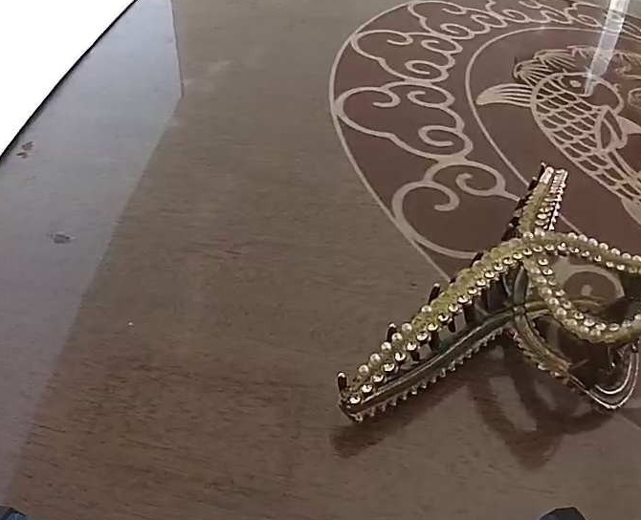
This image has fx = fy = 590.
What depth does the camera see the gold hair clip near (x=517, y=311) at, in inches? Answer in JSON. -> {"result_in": 5.4}
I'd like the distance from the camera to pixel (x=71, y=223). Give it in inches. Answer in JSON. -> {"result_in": 6.9}
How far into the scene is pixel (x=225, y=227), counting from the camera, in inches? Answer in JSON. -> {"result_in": 6.9}
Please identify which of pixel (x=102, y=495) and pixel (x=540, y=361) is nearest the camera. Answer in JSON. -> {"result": "pixel (x=102, y=495)"}
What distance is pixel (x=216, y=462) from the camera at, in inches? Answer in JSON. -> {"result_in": 4.9}
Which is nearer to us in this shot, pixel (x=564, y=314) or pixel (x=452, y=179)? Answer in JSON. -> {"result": "pixel (x=564, y=314)"}
